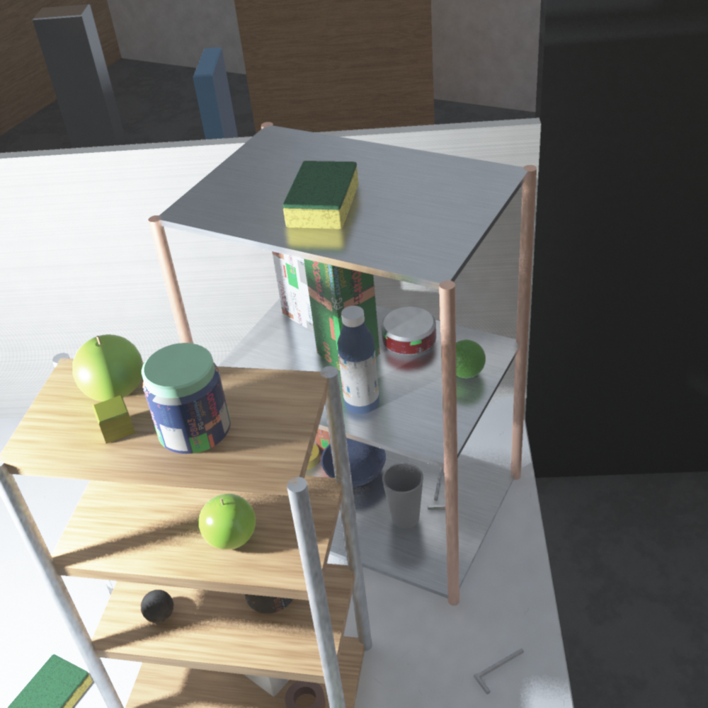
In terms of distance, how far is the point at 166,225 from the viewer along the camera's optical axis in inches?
46.75

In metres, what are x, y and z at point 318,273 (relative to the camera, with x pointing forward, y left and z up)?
(1.289, 0.051, 0.114)

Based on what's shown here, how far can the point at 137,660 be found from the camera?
1.174m

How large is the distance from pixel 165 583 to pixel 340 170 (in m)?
0.554

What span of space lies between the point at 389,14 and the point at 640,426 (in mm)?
1738

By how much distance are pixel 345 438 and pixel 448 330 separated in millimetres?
177

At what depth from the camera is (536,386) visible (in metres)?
2.237

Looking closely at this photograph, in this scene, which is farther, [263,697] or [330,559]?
[330,559]

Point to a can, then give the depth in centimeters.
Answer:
[408,330], 138.7 centimeters

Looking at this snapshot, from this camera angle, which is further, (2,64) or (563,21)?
(2,64)

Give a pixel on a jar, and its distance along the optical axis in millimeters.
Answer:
[185, 398], 884 millimeters

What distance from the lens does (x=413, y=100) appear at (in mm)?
3391

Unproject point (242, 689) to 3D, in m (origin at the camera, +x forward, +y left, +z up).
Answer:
(1.309, 0.161, -0.483)

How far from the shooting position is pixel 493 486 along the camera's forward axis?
1571mm

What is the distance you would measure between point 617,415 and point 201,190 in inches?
55.90

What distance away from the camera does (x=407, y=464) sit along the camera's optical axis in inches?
58.77

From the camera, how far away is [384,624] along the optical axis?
1.391 metres

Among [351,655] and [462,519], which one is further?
[462,519]

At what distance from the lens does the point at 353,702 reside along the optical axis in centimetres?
128.4
